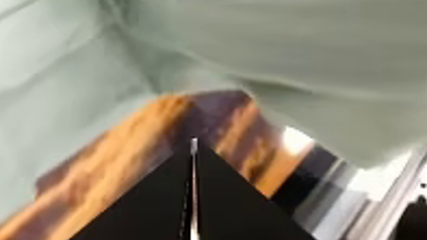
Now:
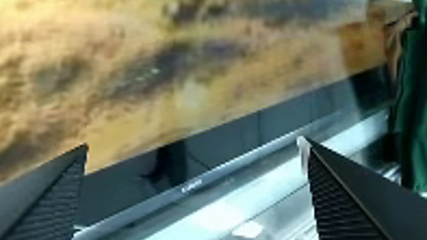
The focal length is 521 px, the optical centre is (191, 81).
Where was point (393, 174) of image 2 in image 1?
out of view
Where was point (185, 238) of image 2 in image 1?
out of view
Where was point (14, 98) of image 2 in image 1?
out of view
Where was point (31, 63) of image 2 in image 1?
out of view
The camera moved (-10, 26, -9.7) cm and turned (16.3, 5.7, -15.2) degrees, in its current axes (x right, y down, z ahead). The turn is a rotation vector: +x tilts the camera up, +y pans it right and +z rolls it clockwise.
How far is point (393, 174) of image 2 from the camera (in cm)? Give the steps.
In image 1: out of view, so can't triangulate
Depth by eye ~ 83.5 cm
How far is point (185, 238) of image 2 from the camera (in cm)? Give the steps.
In image 1: out of view, so can't triangulate
Depth by eye ~ 48.8 cm
